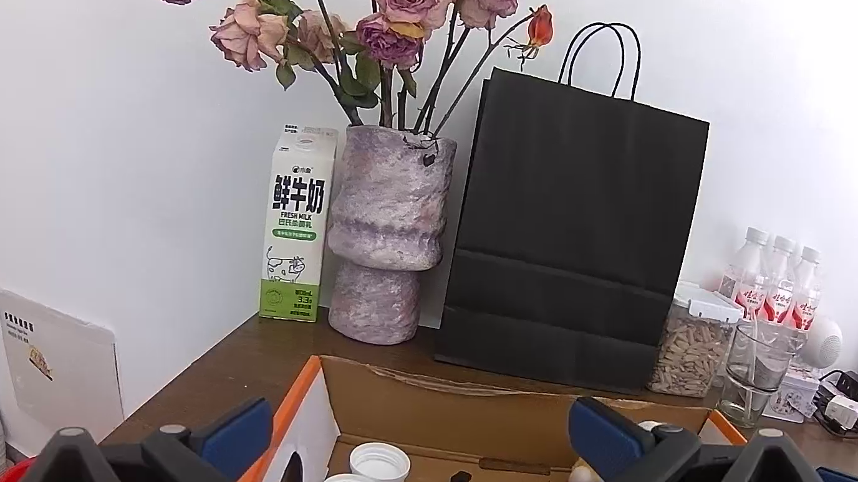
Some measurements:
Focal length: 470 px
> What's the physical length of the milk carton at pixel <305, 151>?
23.2 centimeters
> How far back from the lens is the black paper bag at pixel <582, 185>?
46.8 centimeters
